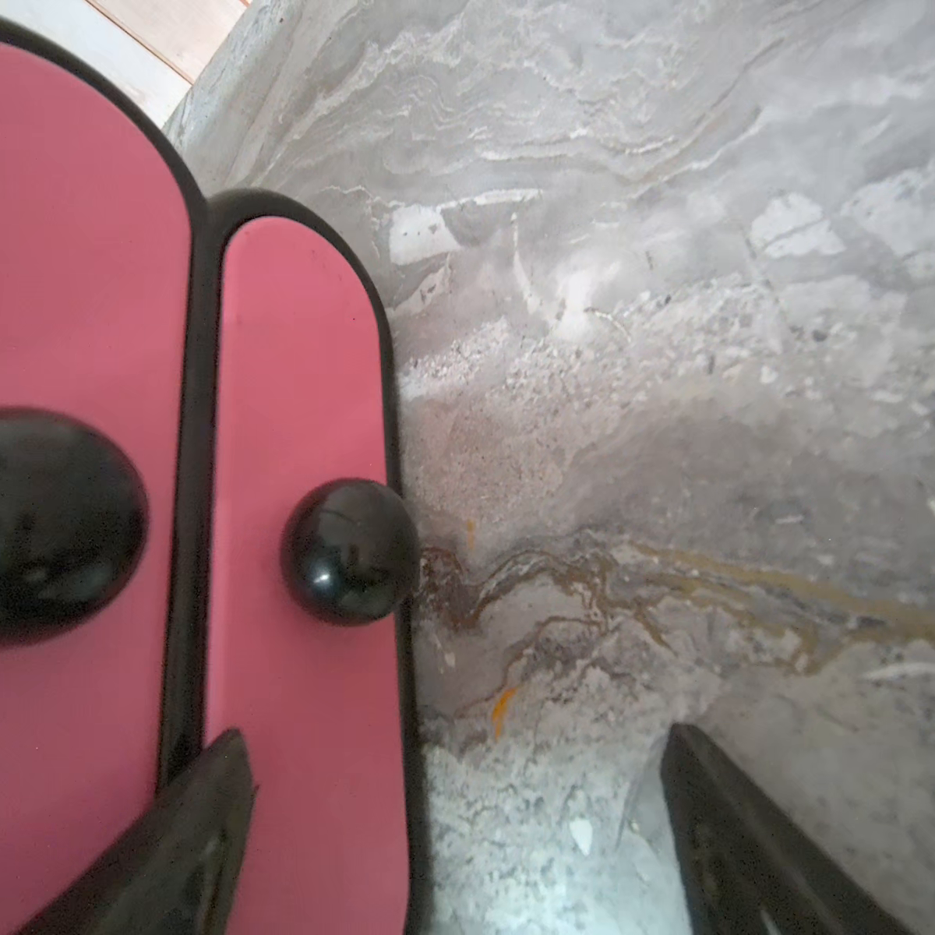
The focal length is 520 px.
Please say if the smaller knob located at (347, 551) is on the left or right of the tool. left
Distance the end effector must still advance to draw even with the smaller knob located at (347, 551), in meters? 0.028
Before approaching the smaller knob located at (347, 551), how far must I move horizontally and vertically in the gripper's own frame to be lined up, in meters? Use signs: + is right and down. (-0.026, -0.022)
